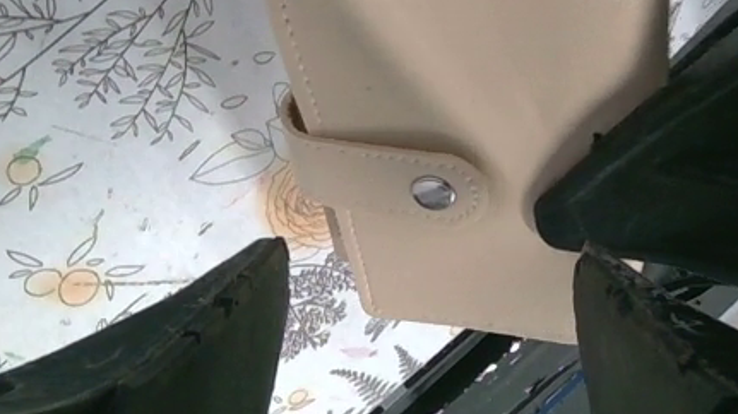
Relative to the jaws, the side-to-side position of the tan card holder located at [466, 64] is 0.8 cm to the right.
In the pointing direction, the distance still to close between the jaws and the tan card holder is 2.5 cm.
